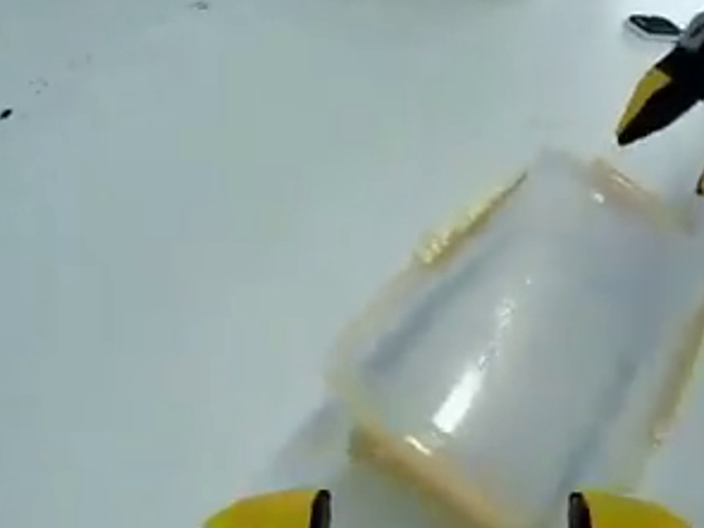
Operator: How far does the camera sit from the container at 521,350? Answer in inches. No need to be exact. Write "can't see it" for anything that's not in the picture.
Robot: 10 inches
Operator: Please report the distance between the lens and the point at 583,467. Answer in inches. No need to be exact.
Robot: 8 inches
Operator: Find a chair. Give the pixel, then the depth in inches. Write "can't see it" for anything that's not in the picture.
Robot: can't see it
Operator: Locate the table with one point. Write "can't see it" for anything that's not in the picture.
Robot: 56,218
